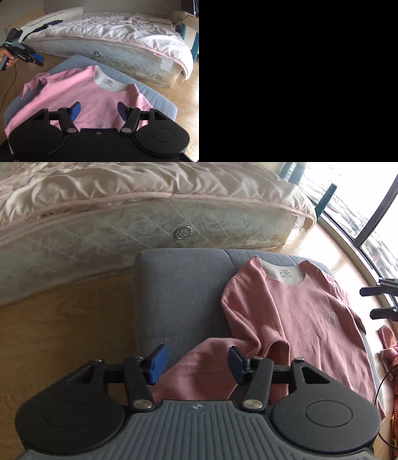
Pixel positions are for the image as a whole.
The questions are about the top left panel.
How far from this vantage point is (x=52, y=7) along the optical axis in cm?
223.5

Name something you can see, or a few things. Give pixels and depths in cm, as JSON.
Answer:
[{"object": "bed", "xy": [112, 37], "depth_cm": 34.4}, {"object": "pink sweatshirt", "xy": [79, 98], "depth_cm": 26.9}]

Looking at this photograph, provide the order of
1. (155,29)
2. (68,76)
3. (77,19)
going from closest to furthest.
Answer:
(68,76) < (155,29) < (77,19)

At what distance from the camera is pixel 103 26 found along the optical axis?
0.391 m

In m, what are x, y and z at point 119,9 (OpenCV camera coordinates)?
(0.465, -1.547, 1.538)

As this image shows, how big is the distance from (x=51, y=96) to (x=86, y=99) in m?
0.125

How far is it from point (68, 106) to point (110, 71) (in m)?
0.199

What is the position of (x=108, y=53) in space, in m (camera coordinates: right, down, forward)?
(0.050, -0.138, 0.451)

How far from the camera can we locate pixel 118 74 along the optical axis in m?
0.333

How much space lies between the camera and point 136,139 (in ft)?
0.145

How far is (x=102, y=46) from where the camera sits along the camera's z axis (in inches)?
17.26

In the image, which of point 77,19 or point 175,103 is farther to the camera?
point 77,19

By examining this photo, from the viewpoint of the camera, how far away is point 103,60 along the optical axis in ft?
1.656

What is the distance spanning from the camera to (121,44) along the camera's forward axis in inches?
14.80

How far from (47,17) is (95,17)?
111.0 centimetres

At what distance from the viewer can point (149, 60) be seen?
0.352 meters

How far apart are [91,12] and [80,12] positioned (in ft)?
0.947

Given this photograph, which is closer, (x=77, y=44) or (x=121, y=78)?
(x=121, y=78)
